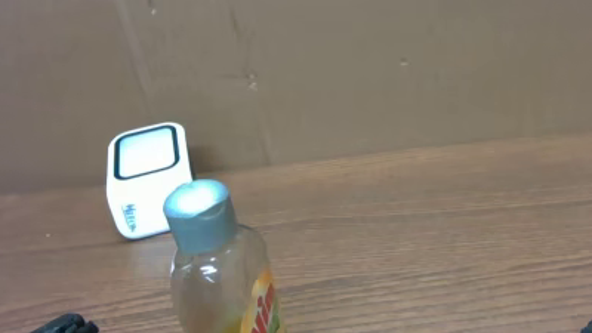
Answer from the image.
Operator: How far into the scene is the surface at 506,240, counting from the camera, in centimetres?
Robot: Roughly 40.8 centimetres.
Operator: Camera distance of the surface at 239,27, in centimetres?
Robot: 59.9 centimetres.
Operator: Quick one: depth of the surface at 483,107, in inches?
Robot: It's 23.1 inches away.
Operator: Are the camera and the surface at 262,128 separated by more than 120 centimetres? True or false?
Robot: False.
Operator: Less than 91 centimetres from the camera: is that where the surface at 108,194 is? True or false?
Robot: True.
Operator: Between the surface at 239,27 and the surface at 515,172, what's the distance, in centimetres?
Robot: I get 37.0 centimetres.
